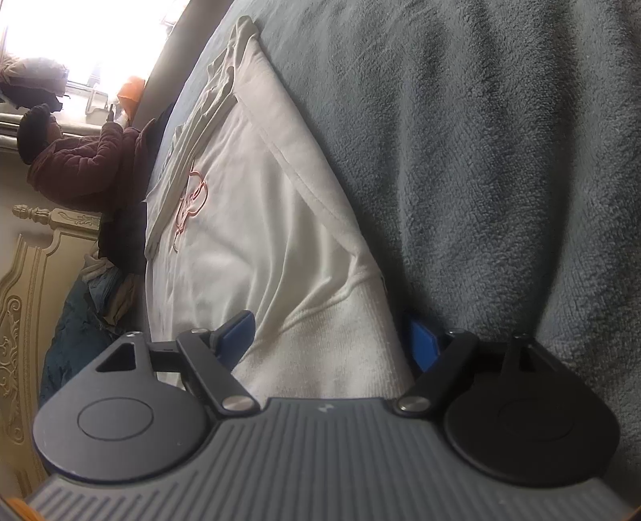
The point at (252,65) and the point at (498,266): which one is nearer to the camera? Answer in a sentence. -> It's the point at (498,266).
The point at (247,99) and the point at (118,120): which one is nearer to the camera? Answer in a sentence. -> It's the point at (247,99).
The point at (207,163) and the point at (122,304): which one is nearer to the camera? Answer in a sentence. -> It's the point at (207,163).
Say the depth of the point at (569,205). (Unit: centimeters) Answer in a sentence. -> It's roughly 8.4 cm from the lens.
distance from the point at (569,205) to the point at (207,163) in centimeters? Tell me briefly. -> 38.5 cm or so.
